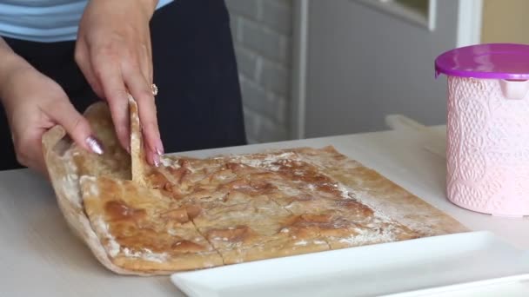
- What would the cut pastry slice seen at column 143, row 227 measure tip to tip? A rough figure will do.
- Approximately 15 cm
- Camera distance of the cut pastry slice seen at column 143, row 227? A rough figure will do.
- Approximately 134 cm
- Please report the distance between the lens and the golden brown crust. A rough figure will do.
- Approximately 140 cm
